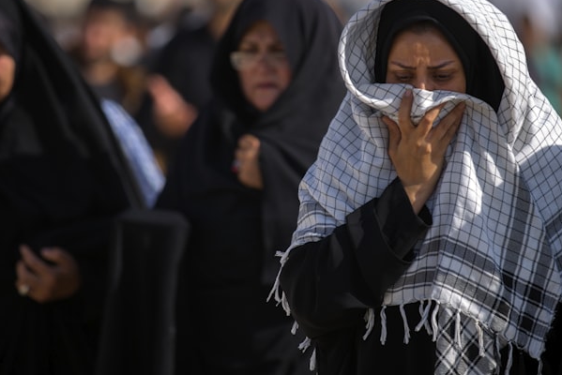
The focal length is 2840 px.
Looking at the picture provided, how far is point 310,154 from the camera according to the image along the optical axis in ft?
25.1

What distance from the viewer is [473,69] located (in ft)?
18.8

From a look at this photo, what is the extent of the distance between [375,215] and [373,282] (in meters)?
0.14

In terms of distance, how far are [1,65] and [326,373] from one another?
230 centimetres

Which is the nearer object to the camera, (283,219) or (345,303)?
(345,303)

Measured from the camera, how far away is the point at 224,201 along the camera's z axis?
7778 millimetres

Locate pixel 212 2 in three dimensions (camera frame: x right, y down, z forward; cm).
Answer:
(-38, -101, 1553)

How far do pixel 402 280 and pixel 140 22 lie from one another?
16.3m

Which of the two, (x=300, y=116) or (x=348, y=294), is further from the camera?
(x=300, y=116)

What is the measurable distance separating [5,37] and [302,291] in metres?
2.44

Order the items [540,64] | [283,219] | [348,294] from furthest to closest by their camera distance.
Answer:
[540,64] > [283,219] > [348,294]

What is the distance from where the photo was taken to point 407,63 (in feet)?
18.8

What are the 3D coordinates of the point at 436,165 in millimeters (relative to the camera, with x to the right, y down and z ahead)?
(308, -44, 5605)

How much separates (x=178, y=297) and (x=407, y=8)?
213cm

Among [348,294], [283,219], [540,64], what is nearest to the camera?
[348,294]

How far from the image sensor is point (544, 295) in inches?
220

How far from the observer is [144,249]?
756cm

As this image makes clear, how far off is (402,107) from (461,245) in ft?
0.97

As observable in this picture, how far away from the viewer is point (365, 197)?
18.9 feet

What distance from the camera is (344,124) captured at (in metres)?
5.97

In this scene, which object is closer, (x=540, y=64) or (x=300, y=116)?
(x=300, y=116)

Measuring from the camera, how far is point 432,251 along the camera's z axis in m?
5.59

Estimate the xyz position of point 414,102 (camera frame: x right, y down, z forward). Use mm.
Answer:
(261, -167, 5565)
